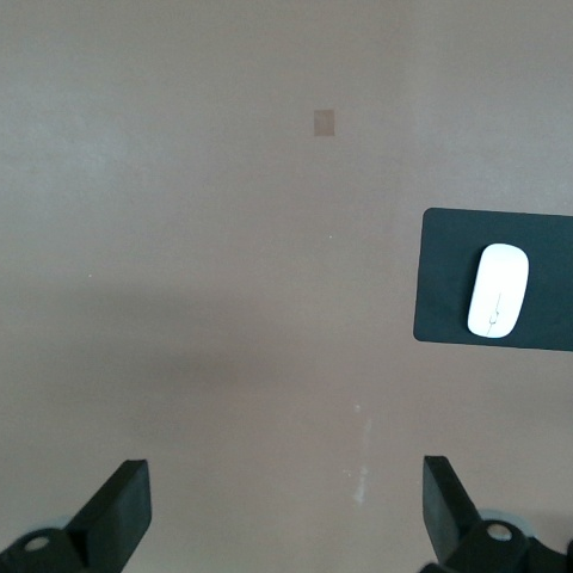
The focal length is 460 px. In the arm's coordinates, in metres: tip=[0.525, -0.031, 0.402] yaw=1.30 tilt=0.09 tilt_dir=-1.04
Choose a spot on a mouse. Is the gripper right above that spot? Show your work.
Mouse: at (503, 265)
Spot straight below the gripper: (330, 291)
Offset right in the picture ≈ 0.202 m
Offset up in the picture ≈ 0.030 m
Picture right, in the arm's axes = (cos(yaw), sin(yaw)) = (cos(1.30), sin(1.30)) = (0.267, 0.964)
Picture up, in the arm's axes = (-sin(yaw), cos(yaw)) = (-0.964, 0.267)
Move = offset right · picture right + offset up · picture up = 0.202 · (0.267, 0.964) + 0.030 · (-0.964, 0.267) = (0.025, 0.203) m
Goal = tip + move = (0.525, -0.031) + (0.025, 0.203) = (0.550, 0.172) m
Length of the move = √(0.025² + 0.203²) = 0.205 m
Lined up (within 0.02 m)? 0.205 ≥ 0.02, so no
